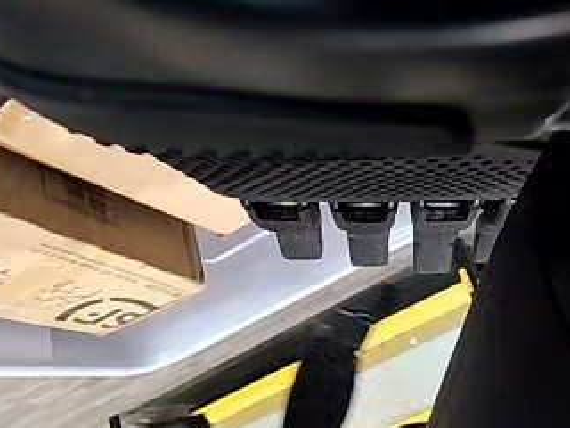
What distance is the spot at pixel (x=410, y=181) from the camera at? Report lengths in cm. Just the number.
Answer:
8.1
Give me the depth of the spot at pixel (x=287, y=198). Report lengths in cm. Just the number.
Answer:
9.8
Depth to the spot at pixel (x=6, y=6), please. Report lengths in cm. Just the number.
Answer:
5.5
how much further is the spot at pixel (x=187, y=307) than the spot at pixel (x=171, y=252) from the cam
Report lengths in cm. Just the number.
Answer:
8.6
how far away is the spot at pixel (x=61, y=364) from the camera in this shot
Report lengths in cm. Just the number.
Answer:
62.1
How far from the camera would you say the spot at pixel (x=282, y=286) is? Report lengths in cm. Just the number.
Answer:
60.0
